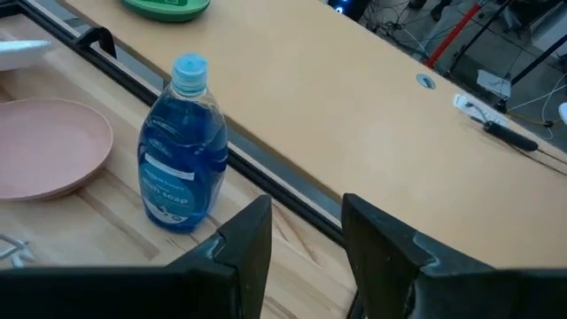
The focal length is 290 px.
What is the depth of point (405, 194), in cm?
62.9
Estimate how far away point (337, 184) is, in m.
0.586
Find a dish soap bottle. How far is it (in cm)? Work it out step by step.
Location: (182, 143)
Edge pixels: (138, 142), (227, 142)
Size in pixels = 227 − 138 = 89 px
Real size ≈ 9.4 cm
Depth = focal length × real size / size in pixels = 290 × 9.4 / 89 = 30.6 cm
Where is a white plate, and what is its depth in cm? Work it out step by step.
Location: (20, 52)
Edge pixels: (25, 41), (26, 67)
Size in pixels = √((26 − 25)² + (67 − 41)²) = 26 px
Real size ≈ 4.4 cm
Depth = focal length × real size / size in pixels = 290 × 4.4 / 26 = 49.1 cm
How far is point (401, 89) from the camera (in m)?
0.879
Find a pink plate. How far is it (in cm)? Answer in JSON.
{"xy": [56, 133], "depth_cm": 46.3}
